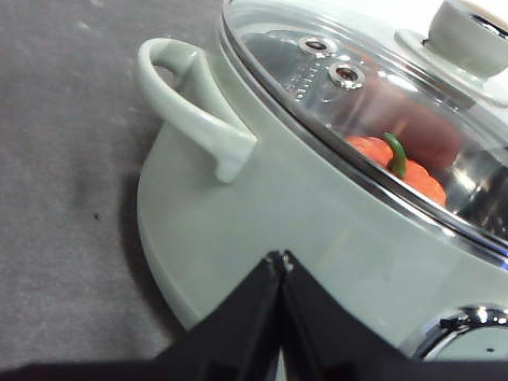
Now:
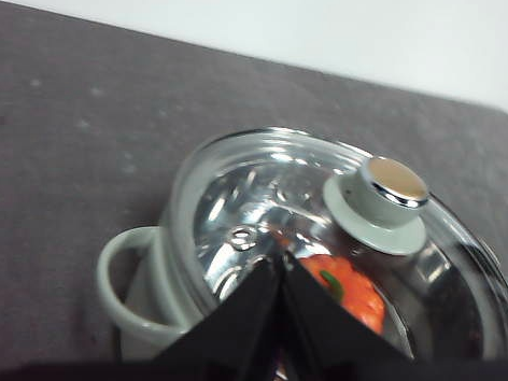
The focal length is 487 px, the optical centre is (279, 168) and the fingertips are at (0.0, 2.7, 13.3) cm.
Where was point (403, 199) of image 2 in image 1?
[504, 32]
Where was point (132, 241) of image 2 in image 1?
[172, 56]
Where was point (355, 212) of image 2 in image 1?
[440, 56]
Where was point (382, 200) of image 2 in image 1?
[480, 31]
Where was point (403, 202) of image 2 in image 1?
[503, 35]
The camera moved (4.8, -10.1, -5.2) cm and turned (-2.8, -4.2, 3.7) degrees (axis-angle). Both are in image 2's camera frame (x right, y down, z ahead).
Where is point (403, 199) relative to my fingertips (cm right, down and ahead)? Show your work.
Same point in image 1: (504, 32)
Lens distortion: small
Corrected for the turn = (504, 32) rotated by (2.8, 4.2, -3.7) degrees = (542, -16)
Shift in y = -16 - 199 = -215 px
Pixels from centre = -16 - 168 = -184 px
Depth = (focal length * move down - pixels from centre * move ahead) / shift = (487 * (-10.1) - (-184) * (-5.2)) / (-215) = (-4918.7 - 956.8) / (-215) = -5875.5 / (-215) = 27.3 cm
Right of the camera = (x - centre x) * depth / focal length = (403 - 279) * 27.3 / 487 = 7.0 cm
Down from the camera = (y - centre y) * depth / focal length = (199 - 168) * 27.3 / 487 = 1.7 cm
From the fingertips = (right, down, depth) - fingertips = (7.0, 1.7, 27.3) - (0.0, 2.7, 13.3) = (7.0, -1.0, 14.0) cm
Would closing now pinch that exact spot? no
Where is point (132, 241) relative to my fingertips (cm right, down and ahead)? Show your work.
Same point in image 1: (172, 56)
Lens distortion: small
Corrected for the turn = (172, 56) rotated by (2.8, 4.2, -3.7) degrees = (200, 38)
Shift in y = 38 - 241 = -203 px
Pixels from centre = 38 - 168 = -130 px
Depth = (focal length * move down - pixels from centre * move ahead) / shift = (487 * (-10.1) - (-130) * (-5.2)) / (-203) = (-4918.7 - 676) / (-203) = -5594.7 / (-203) = 27.6 cm
Right of the camera = (x - centre x) * depth / focal length = (132 - 279) * 27.6 / 487 = -8.3 cm
Down from the camera = (y - centre y) * depth / focal length = (241 - 168) * 27.6 / 487 = 4.1 cm
From the fingertips = (right, down, depth) - fingertips = (-8.3, 4.1, 27.6) - (0.0, 2.7, 13.3) = (-8.3, 1.4, 14.3) cm
Would closing now pinch that exact spot? no
